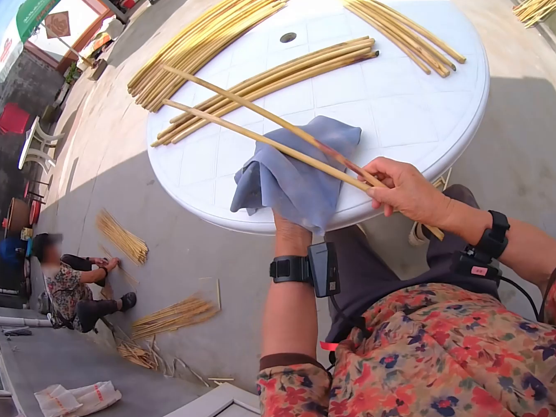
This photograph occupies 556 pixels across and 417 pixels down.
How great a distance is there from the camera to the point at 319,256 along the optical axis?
1.047ft

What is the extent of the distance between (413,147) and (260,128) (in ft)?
0.92

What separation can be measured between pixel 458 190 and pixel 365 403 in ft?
1.77

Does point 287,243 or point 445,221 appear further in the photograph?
point 287,243

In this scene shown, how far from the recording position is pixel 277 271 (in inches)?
13.33

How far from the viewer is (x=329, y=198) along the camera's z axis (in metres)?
0.37

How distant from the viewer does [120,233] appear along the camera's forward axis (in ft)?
5.54

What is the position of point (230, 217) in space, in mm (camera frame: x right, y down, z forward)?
(-86, 16, 456)

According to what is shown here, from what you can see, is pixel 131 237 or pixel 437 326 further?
pixel 131 237

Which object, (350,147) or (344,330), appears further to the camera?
(344,330)

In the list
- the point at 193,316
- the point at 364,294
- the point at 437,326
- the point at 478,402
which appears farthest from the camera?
the point at 193,316

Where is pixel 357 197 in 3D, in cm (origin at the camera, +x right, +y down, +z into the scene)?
(11.8, -1.6, 36.6)

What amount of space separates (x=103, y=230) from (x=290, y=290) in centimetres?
216.4

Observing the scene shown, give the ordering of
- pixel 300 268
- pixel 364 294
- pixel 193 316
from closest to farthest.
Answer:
1. pixel 300 268
2. pixel 364 294
3. pixel 193 316

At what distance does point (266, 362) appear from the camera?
29.1cm

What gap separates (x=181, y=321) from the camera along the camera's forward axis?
1323 mm

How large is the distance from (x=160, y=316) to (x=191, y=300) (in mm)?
345

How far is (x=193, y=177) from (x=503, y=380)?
1.882 feet

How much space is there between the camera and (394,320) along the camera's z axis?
0.965 feet

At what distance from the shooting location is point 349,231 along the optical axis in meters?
0.64

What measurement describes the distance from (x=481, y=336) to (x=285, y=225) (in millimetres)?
284

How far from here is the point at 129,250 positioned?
63.54 inches

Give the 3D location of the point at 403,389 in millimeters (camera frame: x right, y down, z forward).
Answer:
(107, 162, 163)
